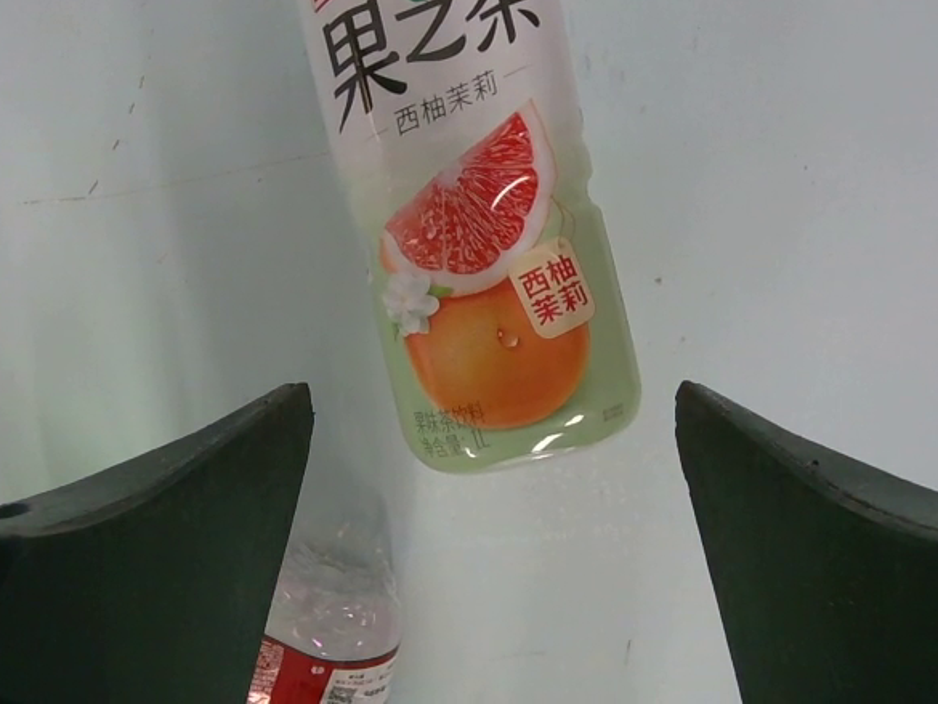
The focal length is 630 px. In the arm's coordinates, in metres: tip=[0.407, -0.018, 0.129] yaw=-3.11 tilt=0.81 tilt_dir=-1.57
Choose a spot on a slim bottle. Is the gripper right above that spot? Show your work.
Slim bottle: pixel (436, 42)
Going straight down, the gripper lands at: (489, 373)
Offset right in the picture ≈ -0.014 m
Offset up in the picture ≈ 0.091 m
Picture right, in the arm's axes = (cos(yaw), sin(yaw)) = (cos(-3.11), sin(-3.11)) = (-1.000, -0.032)
Picture up, in the arm's axes = (-sin(yaw), cos(yaw)) = (0.032, -1.000)
Move = offset right × picture right + offset up × picture up = -0.014 × (-1.000, -0.032) + 0.091 × (0.032, -1.000) = (0.017, -0.091) m
New position = tip + move = (0.407, -0.018) + (0.017, -0.091) = (0.424, -0.109) m
Length of the move = √(0.017² + (-0.091)²) = 0.093 m
Lined up (within 0.02 m)? 0.093 ≥ 0.02, so no
